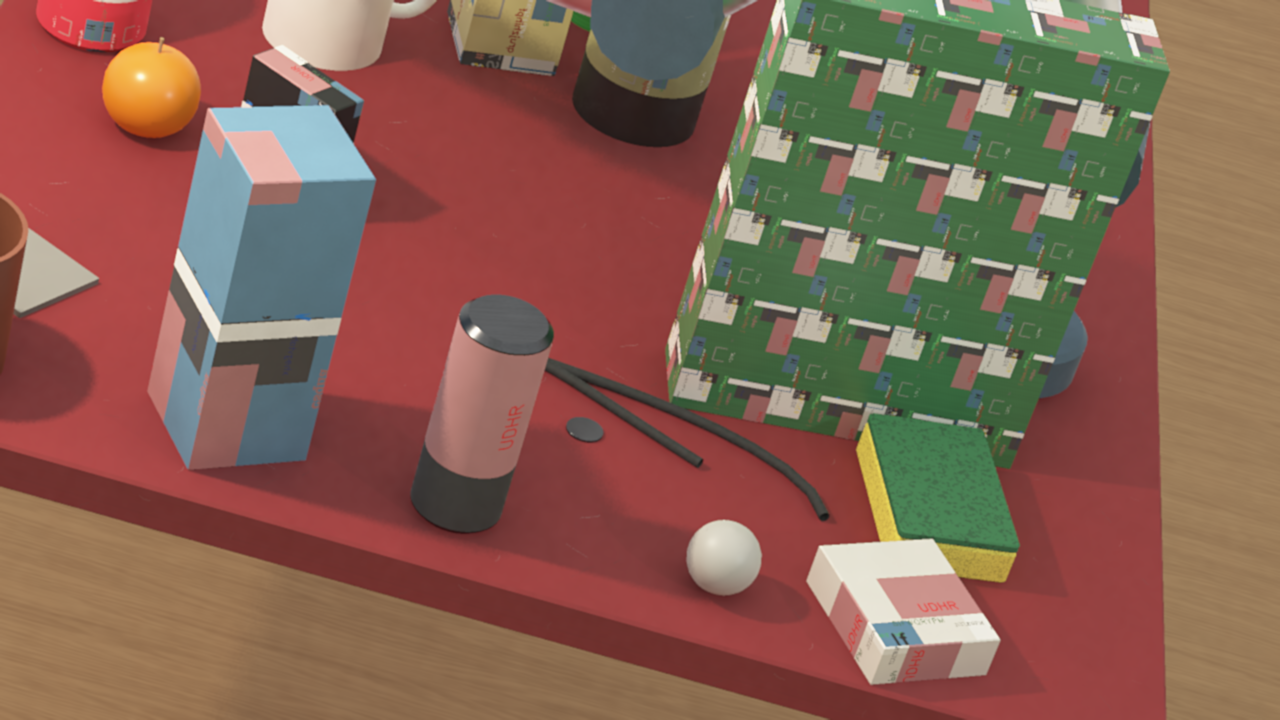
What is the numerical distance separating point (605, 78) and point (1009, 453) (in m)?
0.403

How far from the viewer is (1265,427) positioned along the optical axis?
3656mm

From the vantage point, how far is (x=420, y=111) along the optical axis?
221.6 cm

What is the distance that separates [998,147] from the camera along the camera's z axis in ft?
6.276

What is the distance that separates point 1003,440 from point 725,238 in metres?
0.232

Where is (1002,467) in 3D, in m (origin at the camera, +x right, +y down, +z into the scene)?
(0.224, 0.067, 2.048)

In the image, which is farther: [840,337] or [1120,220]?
[1120,220]

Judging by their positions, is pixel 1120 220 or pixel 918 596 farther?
pixel 1120 220

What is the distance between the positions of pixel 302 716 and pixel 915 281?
3.528 feet

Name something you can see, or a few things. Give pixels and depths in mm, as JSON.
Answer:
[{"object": "box", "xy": [902, 611], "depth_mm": 1857}]

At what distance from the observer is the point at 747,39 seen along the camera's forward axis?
2.416 metres

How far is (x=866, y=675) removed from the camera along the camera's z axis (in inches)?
72.64

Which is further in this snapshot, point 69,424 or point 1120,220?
point 1120,220

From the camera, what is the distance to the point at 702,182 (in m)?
2.235

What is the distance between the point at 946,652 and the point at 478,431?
0.953 feet

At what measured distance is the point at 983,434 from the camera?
2020 millimetres

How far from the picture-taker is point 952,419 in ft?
6.645

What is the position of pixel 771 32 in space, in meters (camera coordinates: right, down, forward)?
(0.076, -0.190, 1.917)
